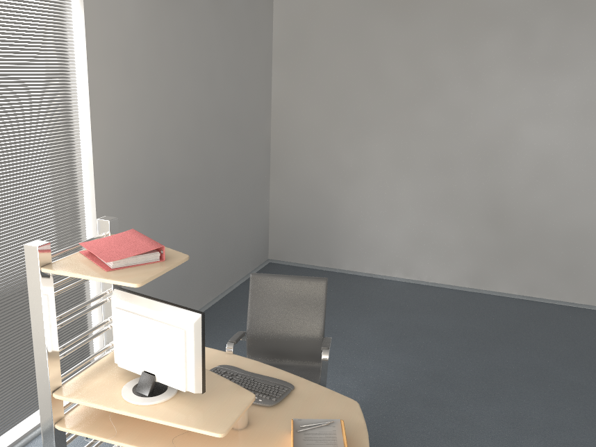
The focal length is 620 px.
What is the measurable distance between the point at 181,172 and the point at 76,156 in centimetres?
124

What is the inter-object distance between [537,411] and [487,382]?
0.47 metres

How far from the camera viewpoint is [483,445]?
3909 mm

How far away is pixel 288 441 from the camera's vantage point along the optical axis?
269 centimetres

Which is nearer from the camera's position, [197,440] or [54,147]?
[197,440]

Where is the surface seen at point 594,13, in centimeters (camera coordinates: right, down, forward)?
(274, -194, 563)

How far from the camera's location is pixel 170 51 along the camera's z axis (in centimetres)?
489

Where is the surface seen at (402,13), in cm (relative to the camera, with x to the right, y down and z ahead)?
(106, -212, 622)

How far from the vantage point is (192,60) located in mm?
5210

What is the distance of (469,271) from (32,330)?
194 inches

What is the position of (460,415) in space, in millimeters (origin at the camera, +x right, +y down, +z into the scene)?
(1137, 1341, 4240)

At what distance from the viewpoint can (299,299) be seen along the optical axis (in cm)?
380

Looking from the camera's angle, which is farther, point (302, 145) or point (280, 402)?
point (302, 145)

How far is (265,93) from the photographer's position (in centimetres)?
673

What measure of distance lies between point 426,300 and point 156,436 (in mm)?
4111

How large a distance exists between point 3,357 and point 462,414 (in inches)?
118

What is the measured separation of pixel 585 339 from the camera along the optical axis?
18.1 feet

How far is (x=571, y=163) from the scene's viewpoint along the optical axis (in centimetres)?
599

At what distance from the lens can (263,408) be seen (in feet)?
9.64

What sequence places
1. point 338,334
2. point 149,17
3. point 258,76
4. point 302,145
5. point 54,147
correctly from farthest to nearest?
point 302,145
point 258,76
point 338,334
point 149,17
point 54,147

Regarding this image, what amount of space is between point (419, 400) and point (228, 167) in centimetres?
293

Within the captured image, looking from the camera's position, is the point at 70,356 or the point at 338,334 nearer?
the point at 70,356

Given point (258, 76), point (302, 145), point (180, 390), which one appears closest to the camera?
point (180, 390)
